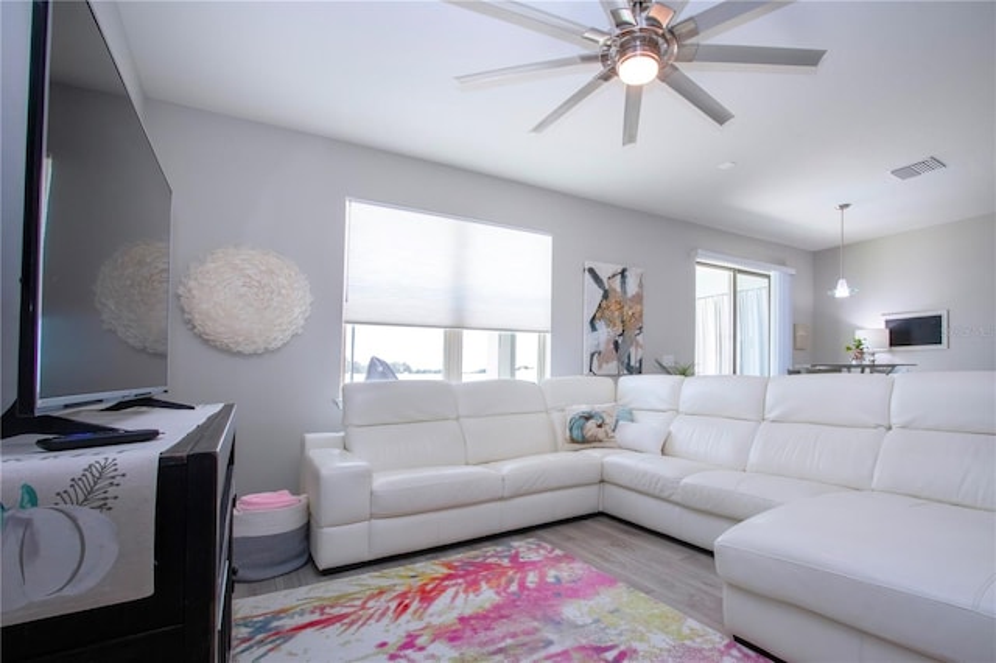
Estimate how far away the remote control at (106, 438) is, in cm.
84.5
